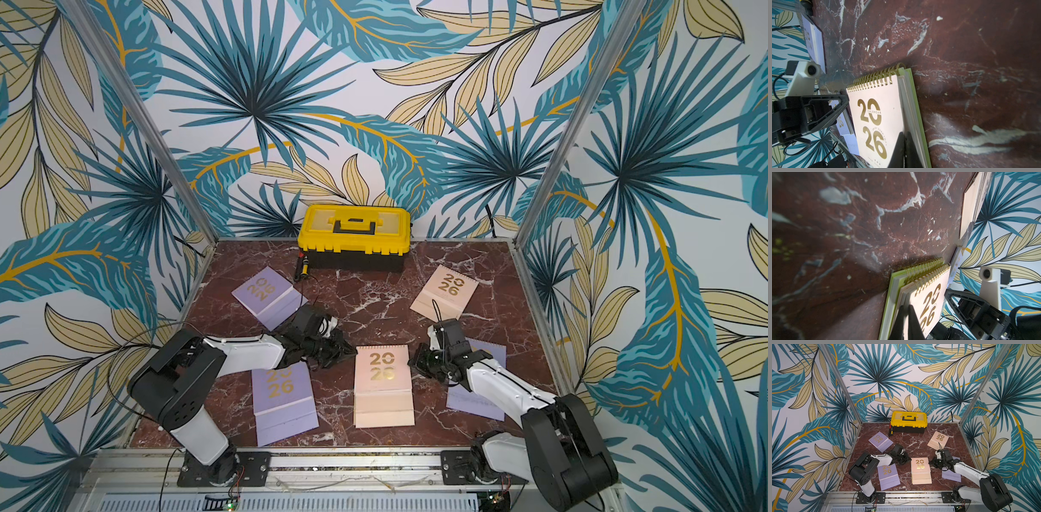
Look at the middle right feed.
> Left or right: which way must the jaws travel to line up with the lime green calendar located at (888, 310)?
Left.
